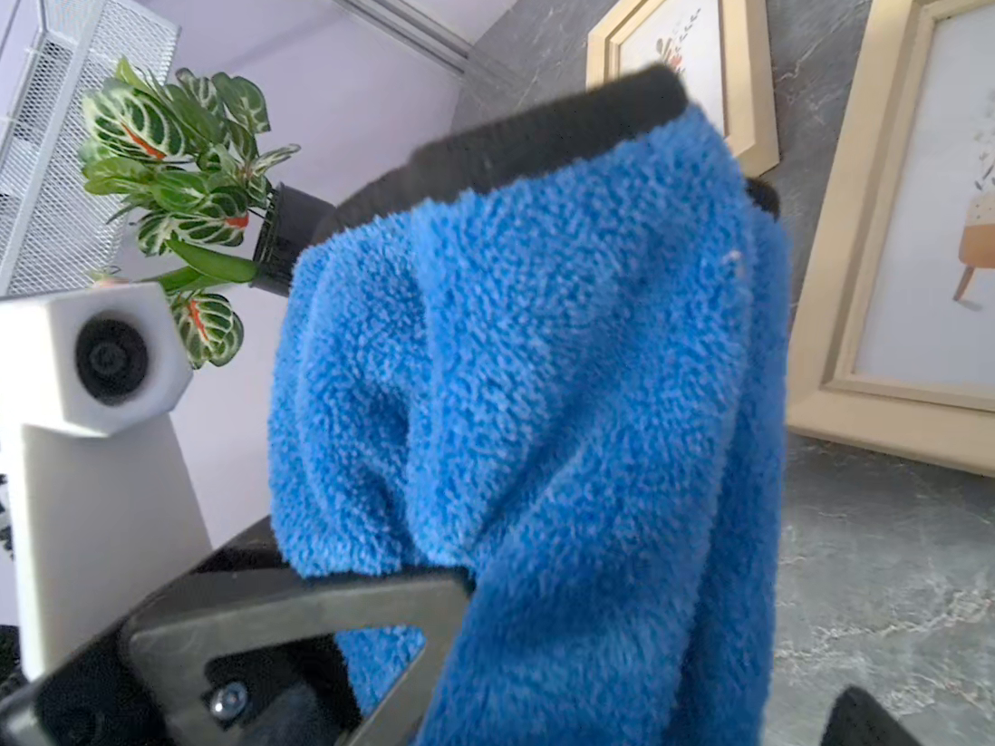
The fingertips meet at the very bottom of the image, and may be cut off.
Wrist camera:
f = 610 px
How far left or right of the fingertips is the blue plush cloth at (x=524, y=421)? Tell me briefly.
From here, 0.4 in left.
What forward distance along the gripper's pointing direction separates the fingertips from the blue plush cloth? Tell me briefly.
0.7 in from the fingertips.
